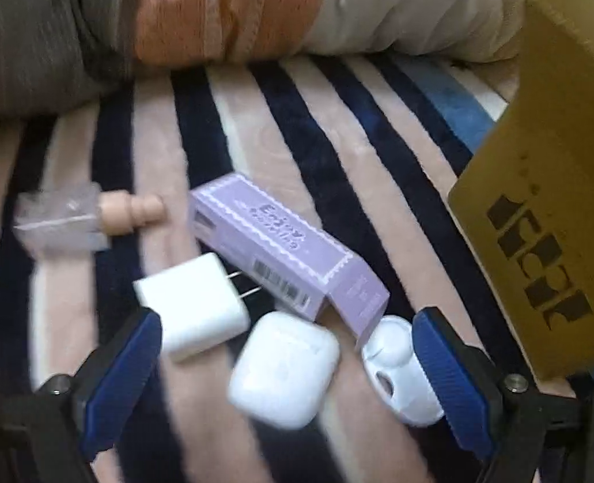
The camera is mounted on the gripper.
Note to self: check how much farther the striped blanket at pixel (231, 124) is from the camera than the lilac carton at pixel (283, 258). [millimetres] Answer in a sentence.
I'd say 94 mm.
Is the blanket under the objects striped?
Yes, the blanket has stripes.
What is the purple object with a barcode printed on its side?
A small cardboard box
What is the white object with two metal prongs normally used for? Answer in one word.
Charging
